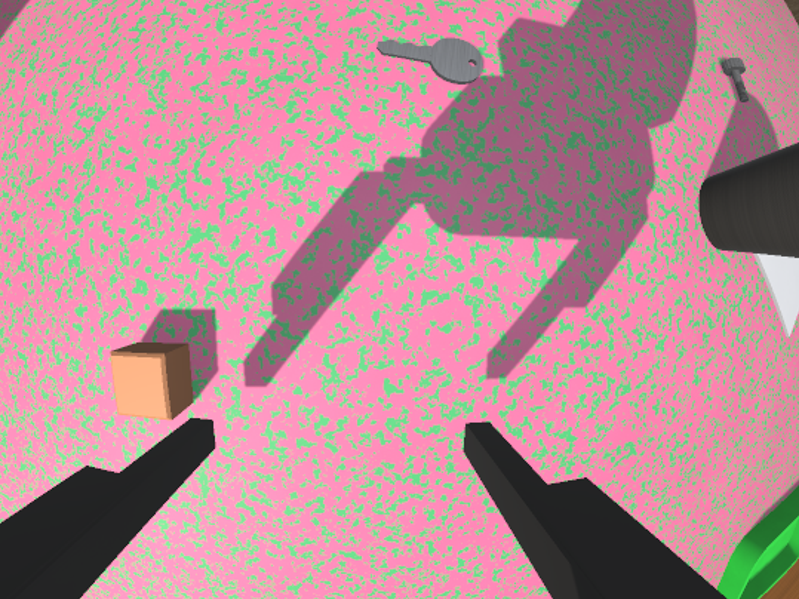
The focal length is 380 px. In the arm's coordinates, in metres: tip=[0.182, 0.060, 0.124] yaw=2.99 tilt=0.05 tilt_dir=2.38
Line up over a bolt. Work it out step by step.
Bolt: at (735, 70)
Where the gripper would land: (338, 411)
Gap right in the picture ≈ 0.269 m
Gap up in the picture ≈ 0.213 m
Picture right, in the arm's axes = (cos(yaw), sin(yaw)) = (cos(2.99), sin(2.99)) = (-0.989, 0.151)
Picture up, in the arm's axes = (-sin(yaw), cos(yaw)) = (-0.151, -0.989)
Move = gap right × picture right + gap up × picture up = 0.269 × (-0.989, 0.151) + 0.213 × (-0.151, -0.989) = (-0.298, -0.170) m
Goal = tip + move = (0.182, 0.060) + (-0.298, -0.170) = (-0.116, -0.110) m
Length of the move = √((-0.298)² + (-0.170)²) = 0.343 m
Lined up already (within 0.02 m)? 0.343 ≥ 0.02, so no
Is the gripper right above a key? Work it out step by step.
Key: at (441, 58)
Where the gripper would land: (338, 411)
Gap right in the picture ≈ 0.043 m
Gap up in the picture ≈ 0.156 m
Picture right, in the arm's axes = (cos(yaw), sin(yaw)) = (cos(2.99), sin(2.99)) = (-0.989, 0.151)
Picture up, in the arm's axes = (-sin(yaw), cos(yaw)) = (-0.151, -0.989)
Move = gap right × picture right + gap up × picture up = 0.043 × (-0.989, 0.151) + 0.156 × (-0.151, -0.989) = (-0.066, -0.148) m
Goal = tip + move = (0.182, 0.060) + (-0.066, -0.148) = (0.116, -0.088) m
Length of the move = √((-0.066)² + (-0.148)²) = 0.162 m
Lined up (within 0.02 m)? 0.162 ≥ 0.02, so no
